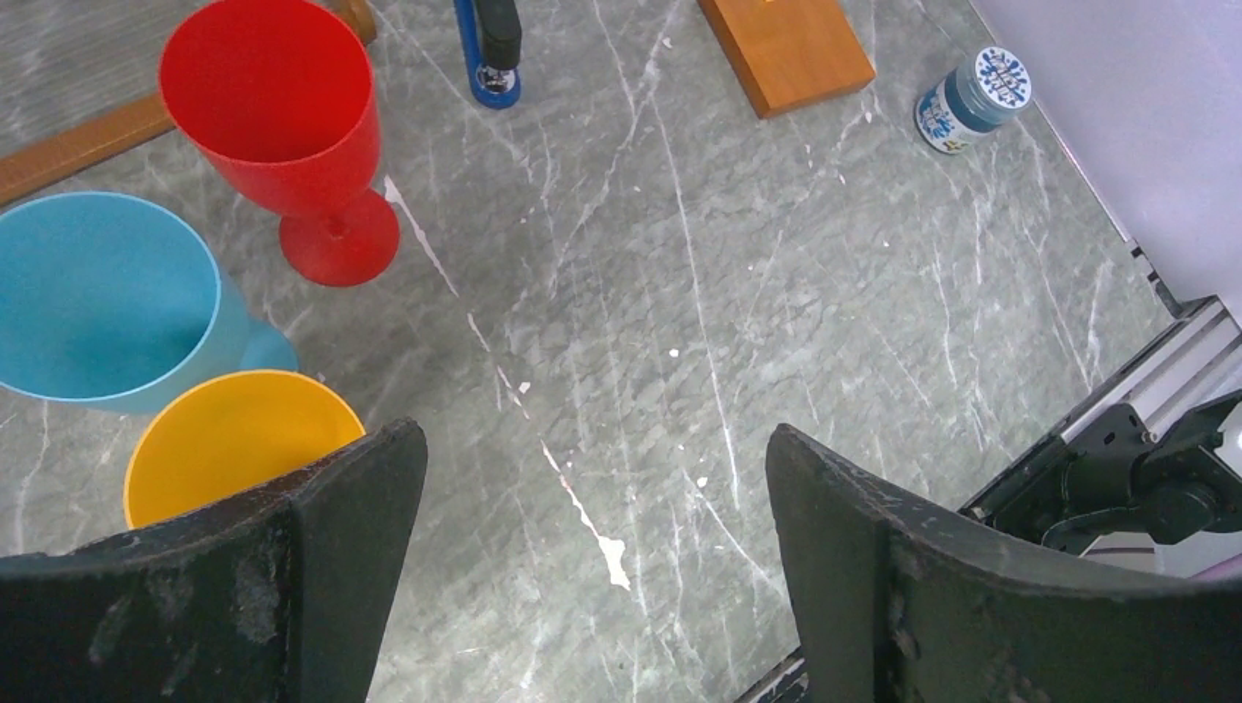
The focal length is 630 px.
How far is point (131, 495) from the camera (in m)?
0.220
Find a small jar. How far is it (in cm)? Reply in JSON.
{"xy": [980, 95], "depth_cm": 52.0}
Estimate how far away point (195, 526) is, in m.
0.084
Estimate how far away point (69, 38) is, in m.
0.403
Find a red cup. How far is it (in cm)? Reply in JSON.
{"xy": [265, 65], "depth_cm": 30.1}
